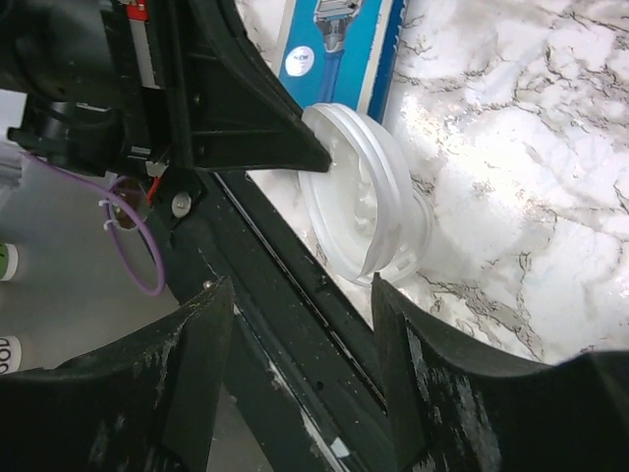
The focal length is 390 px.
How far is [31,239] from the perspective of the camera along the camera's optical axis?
2.008ft

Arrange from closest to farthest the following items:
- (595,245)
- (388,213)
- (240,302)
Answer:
1. (388,213)
2. (595,245)
3. (240,302)

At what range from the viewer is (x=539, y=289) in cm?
26.7

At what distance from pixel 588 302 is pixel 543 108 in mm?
140

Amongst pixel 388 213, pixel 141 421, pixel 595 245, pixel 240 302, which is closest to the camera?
pixel 141 421

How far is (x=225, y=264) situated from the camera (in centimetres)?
40.8

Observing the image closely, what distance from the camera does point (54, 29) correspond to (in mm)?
172

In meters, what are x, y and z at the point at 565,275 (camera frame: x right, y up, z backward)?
(0.169, -0.026, -0.261)

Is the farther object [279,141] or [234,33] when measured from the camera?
[279,141]

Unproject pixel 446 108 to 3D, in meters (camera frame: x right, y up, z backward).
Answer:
(0.106, 0.106, -0.314)

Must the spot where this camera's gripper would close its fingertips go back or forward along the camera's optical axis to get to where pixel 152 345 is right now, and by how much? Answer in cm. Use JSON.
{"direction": "back", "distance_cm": 6.4}

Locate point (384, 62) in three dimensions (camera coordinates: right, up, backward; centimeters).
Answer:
(5.6, 14.4, -31.6)

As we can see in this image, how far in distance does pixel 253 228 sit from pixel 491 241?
22.9cm

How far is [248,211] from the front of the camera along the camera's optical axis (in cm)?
40.8

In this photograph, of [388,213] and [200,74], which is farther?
[200,74]

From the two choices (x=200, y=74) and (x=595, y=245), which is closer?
(x=200, y=74)

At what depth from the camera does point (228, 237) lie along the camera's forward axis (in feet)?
1.35

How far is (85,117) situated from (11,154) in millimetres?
415

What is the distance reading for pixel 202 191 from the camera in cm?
43.5

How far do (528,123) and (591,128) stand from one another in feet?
0.13

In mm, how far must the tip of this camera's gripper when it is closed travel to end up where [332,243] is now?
78

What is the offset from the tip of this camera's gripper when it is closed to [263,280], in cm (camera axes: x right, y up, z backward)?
(-4.7, -2.3, -23.6)

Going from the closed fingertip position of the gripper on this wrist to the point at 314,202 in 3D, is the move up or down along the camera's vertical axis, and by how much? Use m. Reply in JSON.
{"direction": "up", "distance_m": 0.042}

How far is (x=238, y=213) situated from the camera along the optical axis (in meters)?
0.41

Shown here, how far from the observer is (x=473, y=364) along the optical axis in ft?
0.23

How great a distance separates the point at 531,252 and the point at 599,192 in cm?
5.8

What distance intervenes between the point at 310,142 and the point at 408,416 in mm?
161
